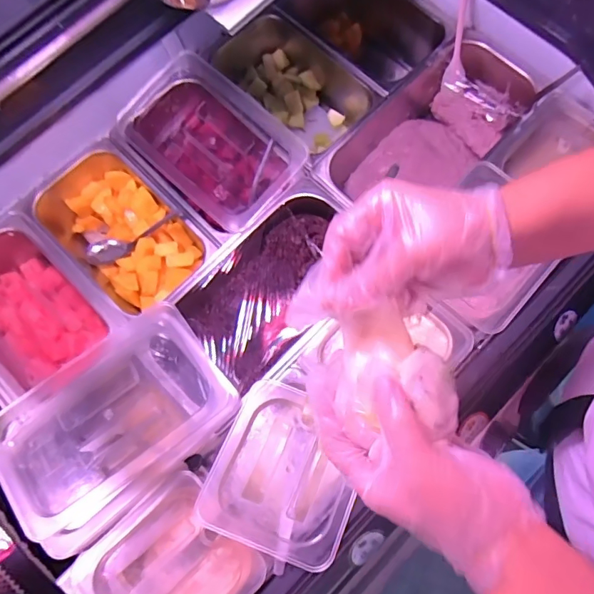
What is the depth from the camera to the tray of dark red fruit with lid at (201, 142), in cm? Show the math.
Edge pixels: (153, 78), (278, 196)
Actual size across the line of sight: about 24.9 cm
Apparent size = sqrt((278 - 153)^2 + (196 - 78)^2) = 172 px
Focal length: about 450 px
Distance = focal length * actual size / apparent size = 450 * 24.9 / 172 = 65.1 cm
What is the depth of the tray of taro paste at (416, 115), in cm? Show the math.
Edge pixels: (498, 52), (352, 200)
Actual size across the line of sight: about 30.6 cm
Apparent size = sqrt((498 - 352)^2 + (200 - 52)^2) = 208 px
Distance = focal length * actual size / apparent size = 450 * 30.6 / 208 = 66.2 cm
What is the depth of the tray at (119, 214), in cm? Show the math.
Edge pixels: (67, 167), (182, 287)
Actual size across the line of sight: about 23.7 cm
Apparent size = sqrt((182 - 67)^2 + (287 - 167)^2) = 166 px
Distance = focal length * actual size / apparent size = 450 * 23.7 / 166 = 64.2 cm
